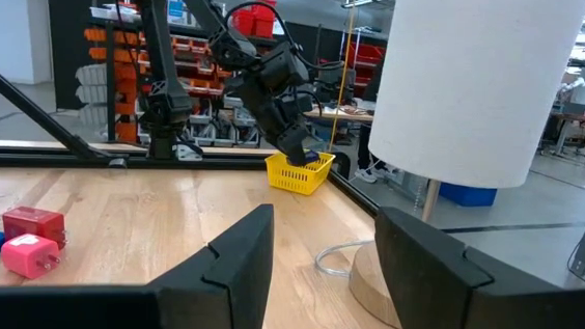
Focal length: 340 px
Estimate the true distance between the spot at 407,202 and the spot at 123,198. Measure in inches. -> approximately 110.3 inches
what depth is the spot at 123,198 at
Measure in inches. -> approximately 21.7 inches
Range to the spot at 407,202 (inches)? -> approximately 118.6 inches
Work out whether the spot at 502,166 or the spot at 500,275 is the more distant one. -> the spot at 502,166
